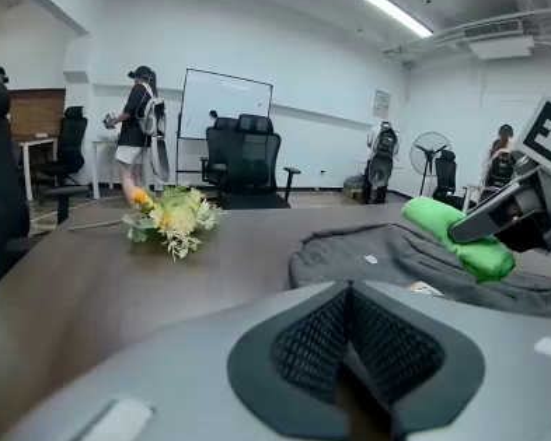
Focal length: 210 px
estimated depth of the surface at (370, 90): 3.22 metres
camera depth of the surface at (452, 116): 2.53 metres
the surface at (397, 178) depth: 3.92 metres
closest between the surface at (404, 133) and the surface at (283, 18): the surface at (283, 18)
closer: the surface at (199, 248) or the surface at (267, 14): the surface at (199, 248)
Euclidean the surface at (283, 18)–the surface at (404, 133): 3.26 metres
